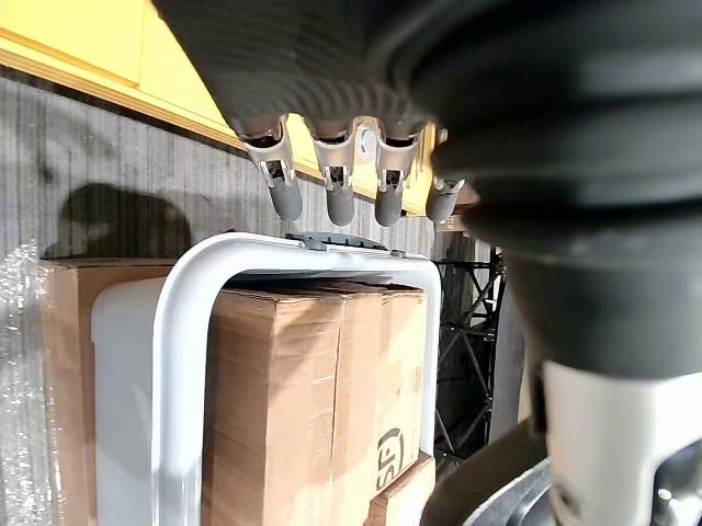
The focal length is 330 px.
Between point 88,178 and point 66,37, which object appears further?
point 88,178

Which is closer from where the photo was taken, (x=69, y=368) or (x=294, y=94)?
(x=294, y=94)

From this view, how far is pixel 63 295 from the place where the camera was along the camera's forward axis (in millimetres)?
421

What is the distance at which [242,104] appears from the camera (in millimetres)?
82

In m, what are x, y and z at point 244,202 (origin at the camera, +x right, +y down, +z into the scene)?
(-0.278, -0.167, 0.785)

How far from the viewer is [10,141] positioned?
1.507 ft

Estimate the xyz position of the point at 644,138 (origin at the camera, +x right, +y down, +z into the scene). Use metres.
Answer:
(0.038, -0.018, 0.044)

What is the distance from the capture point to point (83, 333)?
40.5cm

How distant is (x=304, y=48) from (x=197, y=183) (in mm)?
723

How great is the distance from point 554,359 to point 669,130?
0.043 meters

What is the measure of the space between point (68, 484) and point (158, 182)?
1.637 feet

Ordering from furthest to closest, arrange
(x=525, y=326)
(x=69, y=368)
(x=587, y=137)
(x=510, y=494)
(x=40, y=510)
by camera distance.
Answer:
(x=40, y=510) > (x=69, y=368) > (x=510, y=494) > (x=525, y=326) > (x=587, y=137)

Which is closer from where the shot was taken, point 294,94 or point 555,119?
point 555,119

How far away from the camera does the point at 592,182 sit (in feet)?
0.161

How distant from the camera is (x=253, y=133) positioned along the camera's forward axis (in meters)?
0.101

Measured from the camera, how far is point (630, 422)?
0.200 feet

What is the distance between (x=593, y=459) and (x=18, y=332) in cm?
69.7

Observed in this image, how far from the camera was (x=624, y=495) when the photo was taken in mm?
65

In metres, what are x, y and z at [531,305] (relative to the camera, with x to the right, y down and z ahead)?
(0.033, 0.006, 0.064)

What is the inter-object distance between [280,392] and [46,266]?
1.397 ft

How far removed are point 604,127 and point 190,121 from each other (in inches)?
22.07

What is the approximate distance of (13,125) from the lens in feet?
1.509

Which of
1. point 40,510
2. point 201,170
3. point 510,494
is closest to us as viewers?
point 510,494
